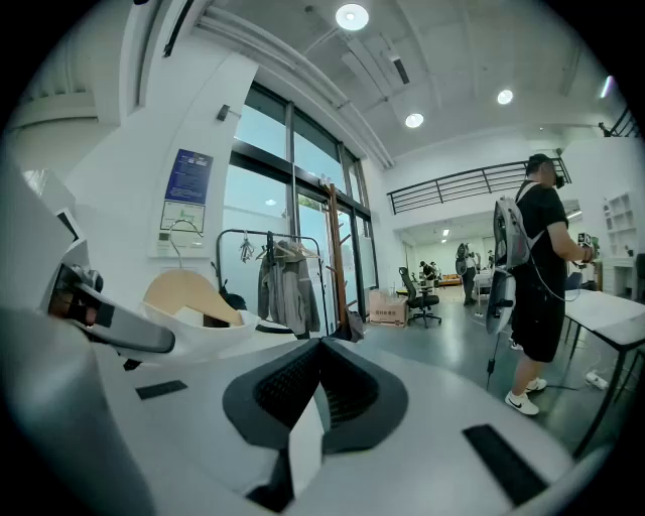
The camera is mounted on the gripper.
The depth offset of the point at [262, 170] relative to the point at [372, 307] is -130 cm.
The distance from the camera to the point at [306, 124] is 254 cm.
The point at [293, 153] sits 201 cm from the camera.
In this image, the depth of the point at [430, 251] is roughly 582 cm.
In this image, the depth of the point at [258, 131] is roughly 164 cm.
